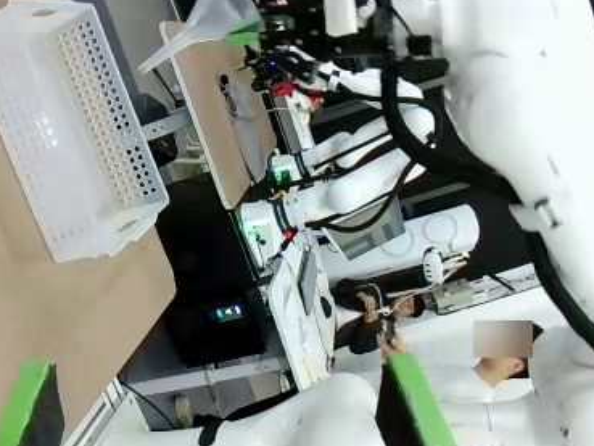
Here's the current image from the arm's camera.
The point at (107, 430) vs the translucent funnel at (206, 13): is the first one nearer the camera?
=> no
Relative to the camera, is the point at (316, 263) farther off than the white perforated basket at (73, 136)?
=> yes
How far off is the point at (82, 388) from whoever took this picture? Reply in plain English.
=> Roughly 57.4 cm.
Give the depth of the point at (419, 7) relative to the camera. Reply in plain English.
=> Around 52.9 cm.
